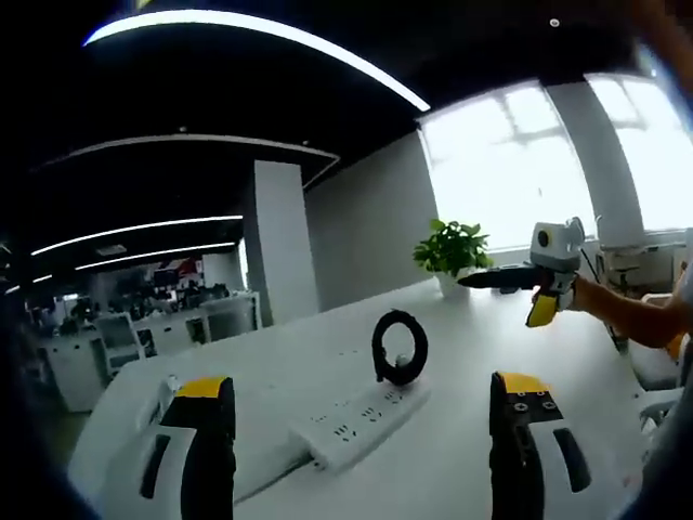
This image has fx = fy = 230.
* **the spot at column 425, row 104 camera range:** 189 centimeters
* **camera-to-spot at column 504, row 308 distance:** 64 centimeters
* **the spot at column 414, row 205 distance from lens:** 260 centimeters
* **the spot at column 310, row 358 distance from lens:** 54 centimeters
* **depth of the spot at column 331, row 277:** 379 centimeters
